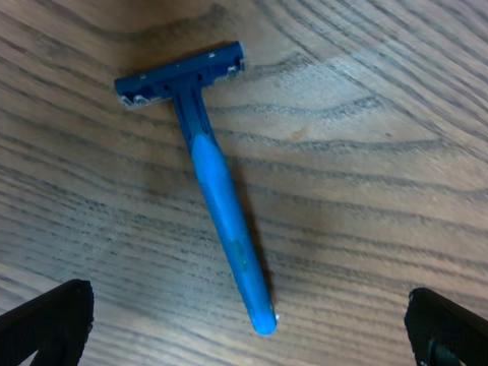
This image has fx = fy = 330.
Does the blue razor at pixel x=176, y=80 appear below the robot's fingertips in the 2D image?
no
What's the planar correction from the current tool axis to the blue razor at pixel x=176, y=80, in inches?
0.8 inches to the left, 2.2 inches up
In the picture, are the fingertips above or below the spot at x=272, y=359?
above
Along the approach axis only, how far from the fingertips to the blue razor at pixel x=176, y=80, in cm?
3.4 centimeters
